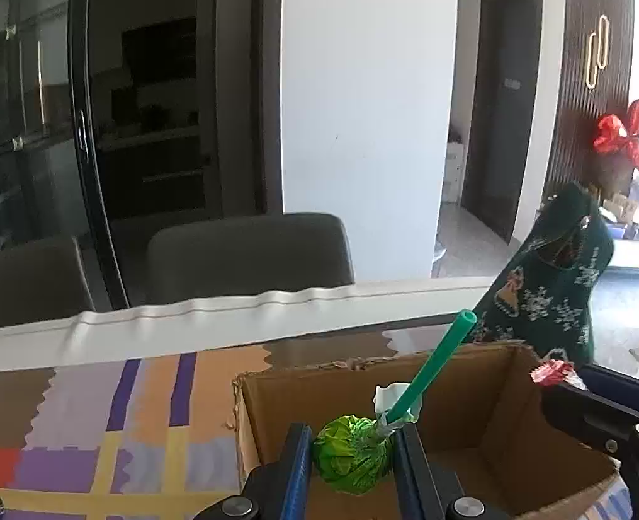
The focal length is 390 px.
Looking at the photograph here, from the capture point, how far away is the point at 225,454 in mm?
357

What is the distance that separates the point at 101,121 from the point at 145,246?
146.3cm

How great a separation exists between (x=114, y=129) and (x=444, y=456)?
3656 mm

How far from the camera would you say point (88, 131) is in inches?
48.32

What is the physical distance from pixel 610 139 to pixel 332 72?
197.0cm

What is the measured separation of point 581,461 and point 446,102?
131.6 centimetres

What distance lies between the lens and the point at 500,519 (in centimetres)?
6.0

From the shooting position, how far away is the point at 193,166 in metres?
3.079

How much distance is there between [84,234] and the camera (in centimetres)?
268.0

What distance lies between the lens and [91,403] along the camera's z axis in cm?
41.8

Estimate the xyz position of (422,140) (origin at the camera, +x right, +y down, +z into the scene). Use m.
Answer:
(0.357, -0.444, 1.324)

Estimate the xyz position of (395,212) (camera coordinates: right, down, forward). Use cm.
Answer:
(28.1, -18.3, 144.1)

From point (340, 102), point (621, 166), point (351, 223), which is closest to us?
point (340, 102)

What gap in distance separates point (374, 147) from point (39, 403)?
122.3cm

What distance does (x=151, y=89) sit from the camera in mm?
2997

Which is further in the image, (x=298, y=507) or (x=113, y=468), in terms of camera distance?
(x=113, y=468)

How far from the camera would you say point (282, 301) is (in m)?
0.627

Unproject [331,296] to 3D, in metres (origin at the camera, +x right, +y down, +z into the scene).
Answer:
(0.020, 0.060, 0.640)

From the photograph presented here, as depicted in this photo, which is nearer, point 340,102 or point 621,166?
point 340,102

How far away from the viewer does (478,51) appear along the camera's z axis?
9.416ft

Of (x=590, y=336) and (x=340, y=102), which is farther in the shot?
(x=340, y=102)

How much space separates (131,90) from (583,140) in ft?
11.702

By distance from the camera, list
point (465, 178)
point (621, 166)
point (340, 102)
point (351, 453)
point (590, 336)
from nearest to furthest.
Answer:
point (351, 453) → point (590, 336) → point (340, 102) → point (621, 166) → point (465, 178)
